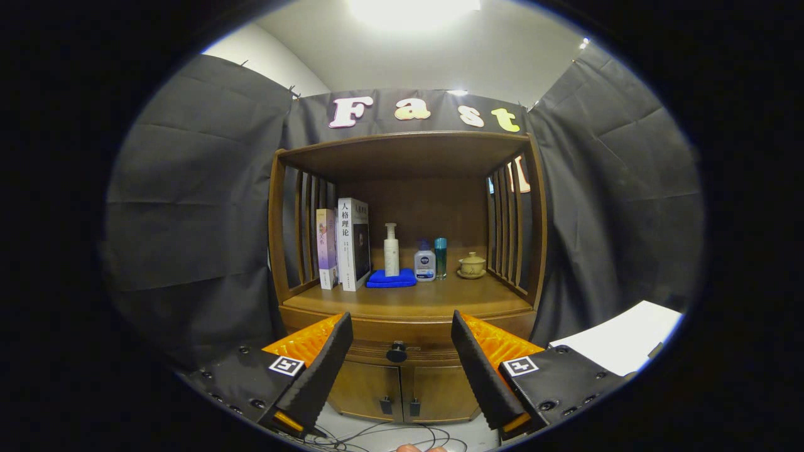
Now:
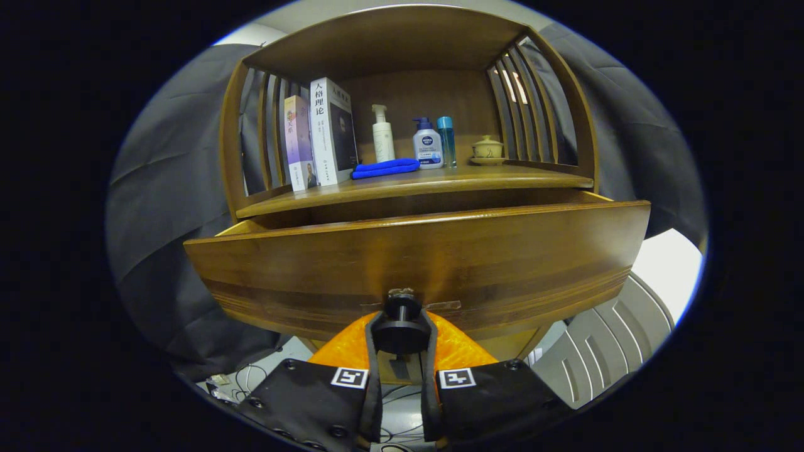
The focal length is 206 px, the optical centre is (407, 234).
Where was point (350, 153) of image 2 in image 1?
[365, 260]
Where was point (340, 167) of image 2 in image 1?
[358, 276]
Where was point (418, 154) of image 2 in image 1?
[416, 270]
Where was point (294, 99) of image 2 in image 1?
[324, 212]
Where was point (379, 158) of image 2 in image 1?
[387, 269]
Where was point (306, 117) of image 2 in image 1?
[333, 229]
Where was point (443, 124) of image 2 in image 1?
[439, 245]
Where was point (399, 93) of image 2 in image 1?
[409, 199]
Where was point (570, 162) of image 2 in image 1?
[524, 288]
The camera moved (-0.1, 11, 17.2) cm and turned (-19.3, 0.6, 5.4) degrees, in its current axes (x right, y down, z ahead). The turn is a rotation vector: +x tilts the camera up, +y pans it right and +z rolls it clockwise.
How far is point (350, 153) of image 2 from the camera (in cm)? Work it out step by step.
Match in image 1: (365, 260)
Lens distortion: too large to triangulate
Estimated depth ≈ 42.2 cm
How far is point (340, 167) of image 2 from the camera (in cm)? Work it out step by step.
Match in image 1: (358, 276)
Lens distortion: too large to triangulate
Estimated depth ≈ 36.6 cm
